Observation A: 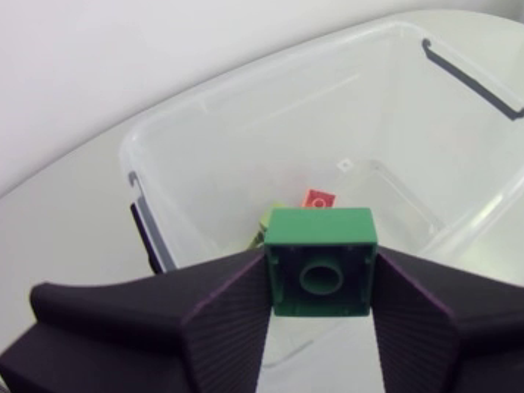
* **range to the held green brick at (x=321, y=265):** 9.9 centimeters
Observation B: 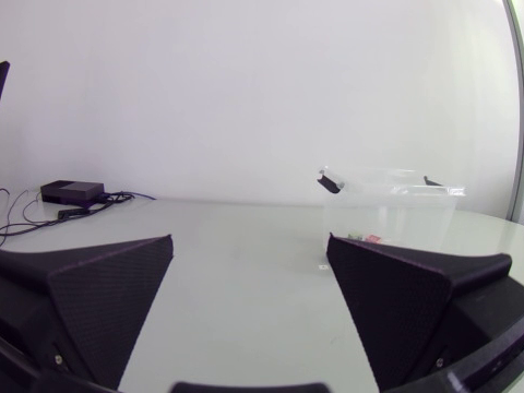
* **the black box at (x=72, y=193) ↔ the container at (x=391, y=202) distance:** 86.2 centimeters
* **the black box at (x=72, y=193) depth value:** 63.0 centimeters
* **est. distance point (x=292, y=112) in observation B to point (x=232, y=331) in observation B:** 65.4 centimeters
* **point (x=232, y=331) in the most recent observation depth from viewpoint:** 28.8 centimeters
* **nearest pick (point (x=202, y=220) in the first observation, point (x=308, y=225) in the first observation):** Point (x=308, y=225) in the first observation
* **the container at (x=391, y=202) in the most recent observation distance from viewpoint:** 36.4 centimeters
